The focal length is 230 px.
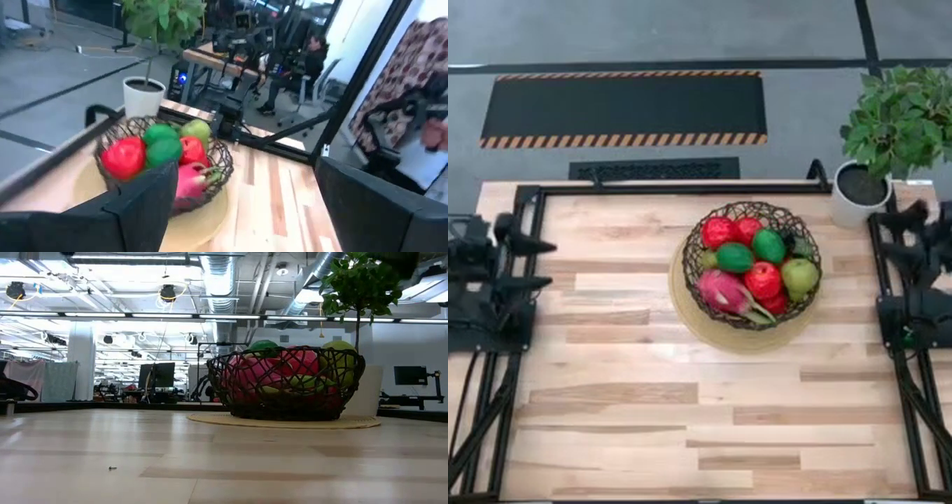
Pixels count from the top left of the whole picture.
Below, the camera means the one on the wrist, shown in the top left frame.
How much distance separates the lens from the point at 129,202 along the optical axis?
6.5cm

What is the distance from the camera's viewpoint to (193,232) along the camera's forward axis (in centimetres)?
48.5

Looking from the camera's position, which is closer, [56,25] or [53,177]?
[53,177]

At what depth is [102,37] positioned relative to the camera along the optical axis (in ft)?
15.57

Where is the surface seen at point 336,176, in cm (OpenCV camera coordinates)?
(4.3, 1.9, 8.7)

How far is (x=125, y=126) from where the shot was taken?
0.58m

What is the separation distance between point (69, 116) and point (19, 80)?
958 millimetres

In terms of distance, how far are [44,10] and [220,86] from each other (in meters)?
3.62

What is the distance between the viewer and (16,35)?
3.48 metres

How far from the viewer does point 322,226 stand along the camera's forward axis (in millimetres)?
612

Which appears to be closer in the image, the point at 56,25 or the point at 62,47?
the point at 62,47

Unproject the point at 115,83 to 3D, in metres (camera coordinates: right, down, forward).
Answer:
(-1.581, -0.651, 3.233)

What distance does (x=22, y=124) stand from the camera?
1942 mm

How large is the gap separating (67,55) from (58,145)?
244.5 centimetres

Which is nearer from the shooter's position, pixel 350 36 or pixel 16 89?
pixel 16 89

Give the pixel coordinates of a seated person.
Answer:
(307, 59)

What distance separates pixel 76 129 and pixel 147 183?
95.84 inches

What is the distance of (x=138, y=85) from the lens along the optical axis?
773mm
